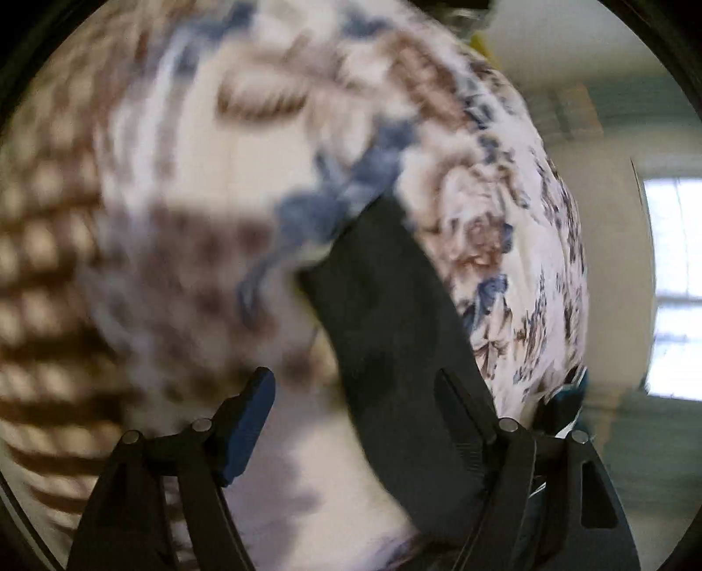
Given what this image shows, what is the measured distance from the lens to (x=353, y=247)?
15.9cm

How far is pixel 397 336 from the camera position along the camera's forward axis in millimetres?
173

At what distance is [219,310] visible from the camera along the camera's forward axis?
0.373 ft

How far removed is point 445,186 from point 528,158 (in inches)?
17.94

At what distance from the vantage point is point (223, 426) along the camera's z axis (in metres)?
0.071

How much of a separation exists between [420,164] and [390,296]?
12.2 cm

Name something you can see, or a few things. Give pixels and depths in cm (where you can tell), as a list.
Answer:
- floral sheet (197,175): 10.3 cm
- black cloth (386,316): 17.0 cm
- bright window (676,286)

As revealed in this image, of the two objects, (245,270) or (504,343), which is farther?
(504,343)

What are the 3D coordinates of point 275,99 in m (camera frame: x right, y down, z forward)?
(-0.047, -0.116, 0.124)

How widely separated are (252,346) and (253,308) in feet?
0.061

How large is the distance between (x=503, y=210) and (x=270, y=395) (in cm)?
37.4

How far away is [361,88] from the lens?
0.540 ft

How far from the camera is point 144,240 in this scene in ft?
0.294

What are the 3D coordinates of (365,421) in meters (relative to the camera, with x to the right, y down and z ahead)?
(0.007, 0.085, 0.166)

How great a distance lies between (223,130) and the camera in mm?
108

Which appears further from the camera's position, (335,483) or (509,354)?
(509,354)

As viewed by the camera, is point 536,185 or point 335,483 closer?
point 335,483

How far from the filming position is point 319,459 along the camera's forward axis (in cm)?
14.8
